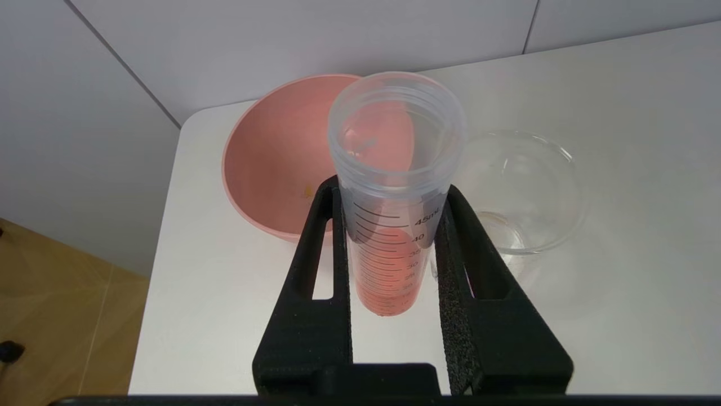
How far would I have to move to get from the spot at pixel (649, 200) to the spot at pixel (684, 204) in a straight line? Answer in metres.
about 0.024 metres

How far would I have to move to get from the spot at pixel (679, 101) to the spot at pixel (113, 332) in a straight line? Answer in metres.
about 1.421 metres

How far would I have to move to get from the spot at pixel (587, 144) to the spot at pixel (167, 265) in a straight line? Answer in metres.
about 0.398 metres

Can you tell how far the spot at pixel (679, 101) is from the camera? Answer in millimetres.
about 328 millimetres

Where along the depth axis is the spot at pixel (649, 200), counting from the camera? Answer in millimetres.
about 292 millimetres

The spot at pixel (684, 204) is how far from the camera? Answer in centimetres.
about 28.6 centimetres

